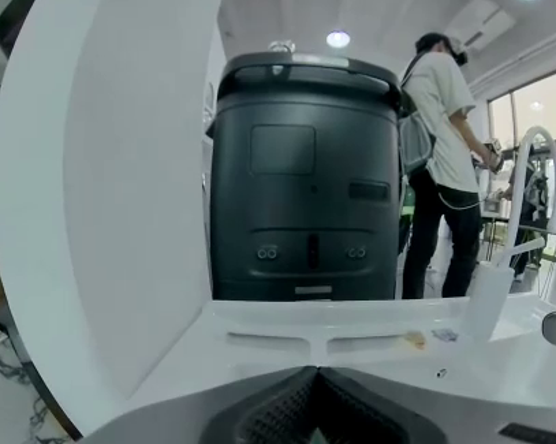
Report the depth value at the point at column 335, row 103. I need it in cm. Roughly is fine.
49
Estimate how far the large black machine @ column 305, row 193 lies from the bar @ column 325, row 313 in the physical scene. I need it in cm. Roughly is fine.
30
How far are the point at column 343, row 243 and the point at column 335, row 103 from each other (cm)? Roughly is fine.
36
